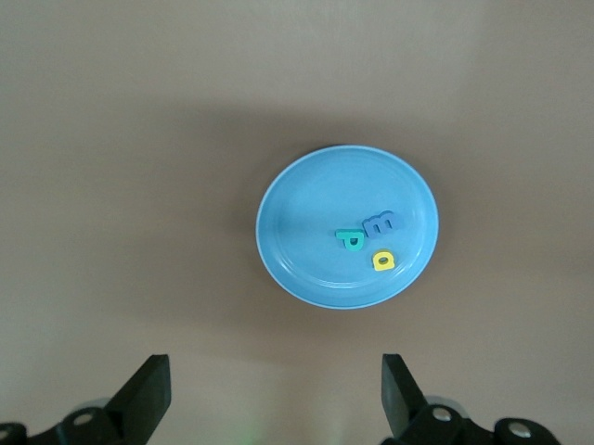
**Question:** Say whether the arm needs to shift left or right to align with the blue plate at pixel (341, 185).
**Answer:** right

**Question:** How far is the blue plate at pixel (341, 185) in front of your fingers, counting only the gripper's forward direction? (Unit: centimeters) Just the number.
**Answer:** 23.5

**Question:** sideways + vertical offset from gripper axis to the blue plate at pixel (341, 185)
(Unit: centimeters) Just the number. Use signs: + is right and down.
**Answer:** [5.5, -8.6]

